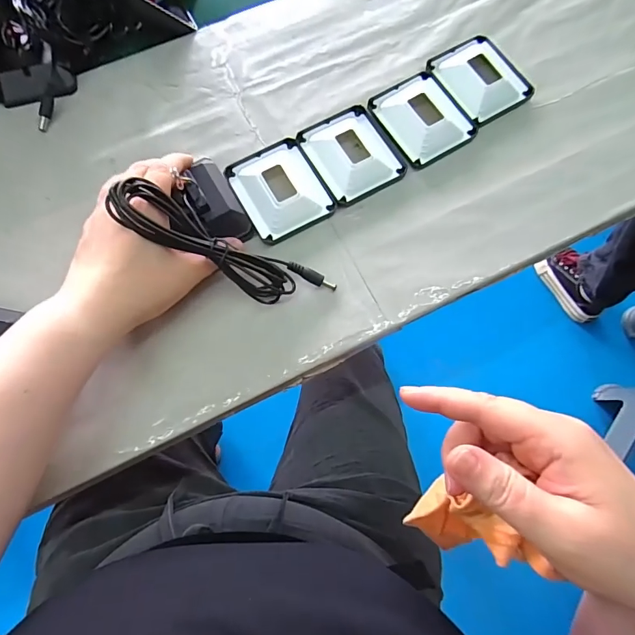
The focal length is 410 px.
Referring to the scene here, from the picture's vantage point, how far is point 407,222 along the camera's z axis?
0.342 m

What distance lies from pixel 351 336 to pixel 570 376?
97.5 centimetres

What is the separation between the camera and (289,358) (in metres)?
0.311

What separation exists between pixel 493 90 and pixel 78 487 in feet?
1.478

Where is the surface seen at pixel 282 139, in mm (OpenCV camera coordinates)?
(-30, -153, 358)

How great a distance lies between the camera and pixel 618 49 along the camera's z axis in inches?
15.44

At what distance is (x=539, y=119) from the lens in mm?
370

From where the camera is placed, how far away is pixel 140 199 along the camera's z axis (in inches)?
10.69

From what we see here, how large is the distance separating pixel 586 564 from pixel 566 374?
40.85 inches

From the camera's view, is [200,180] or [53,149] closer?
[200,180]

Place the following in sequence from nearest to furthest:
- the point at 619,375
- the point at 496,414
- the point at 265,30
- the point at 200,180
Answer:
the point at 496,414 → the point at 200,180 → the point at 265,30 → the point at 619,375

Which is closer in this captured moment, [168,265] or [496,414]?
[496,414]

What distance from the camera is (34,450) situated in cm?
24.4

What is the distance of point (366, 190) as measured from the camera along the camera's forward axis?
13.57 inches

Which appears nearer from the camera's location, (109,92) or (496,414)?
(496,414)

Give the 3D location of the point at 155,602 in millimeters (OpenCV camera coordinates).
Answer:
(-77, 136, 198)

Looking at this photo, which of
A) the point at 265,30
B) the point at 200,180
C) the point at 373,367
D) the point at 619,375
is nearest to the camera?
the point at 200,180

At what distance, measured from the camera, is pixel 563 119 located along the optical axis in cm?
37.0

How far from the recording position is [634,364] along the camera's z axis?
1072mm

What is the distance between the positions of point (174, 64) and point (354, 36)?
0.561 ft

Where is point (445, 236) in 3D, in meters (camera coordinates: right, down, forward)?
(0.104, -0.066, 0.338)

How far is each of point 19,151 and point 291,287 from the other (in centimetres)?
27.2

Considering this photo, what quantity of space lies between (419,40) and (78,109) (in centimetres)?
32.1
